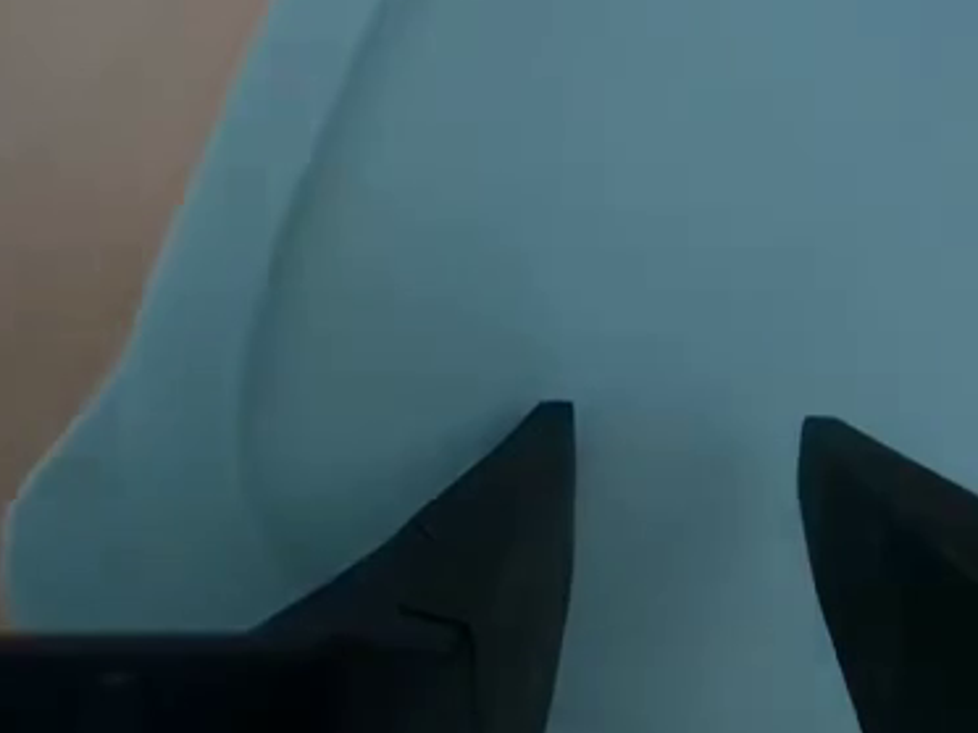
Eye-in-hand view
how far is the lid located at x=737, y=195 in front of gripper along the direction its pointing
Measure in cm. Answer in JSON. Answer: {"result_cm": 1.4}
